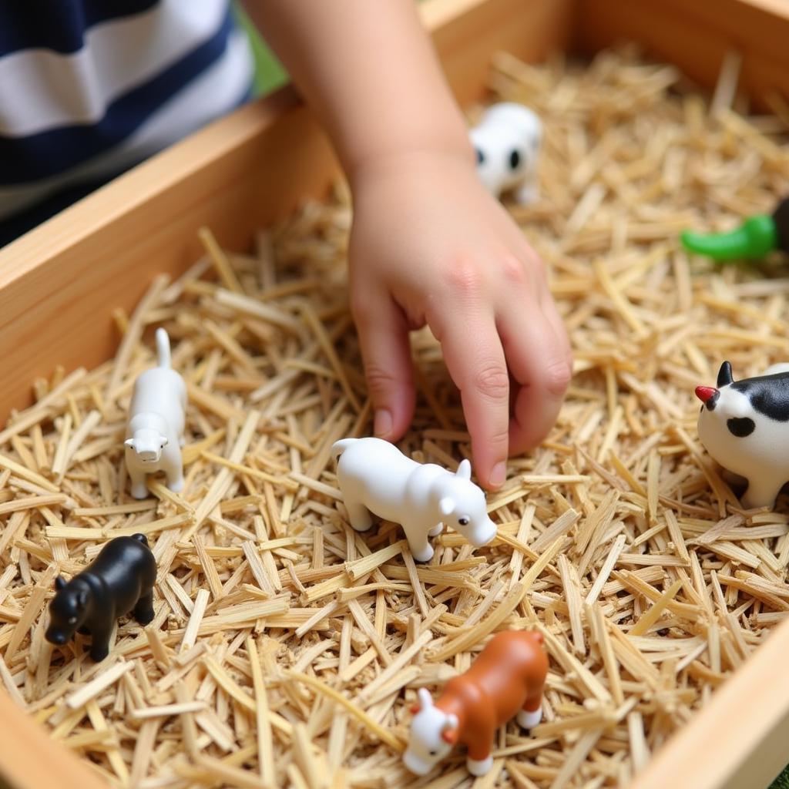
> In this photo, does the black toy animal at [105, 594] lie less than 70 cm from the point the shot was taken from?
yes
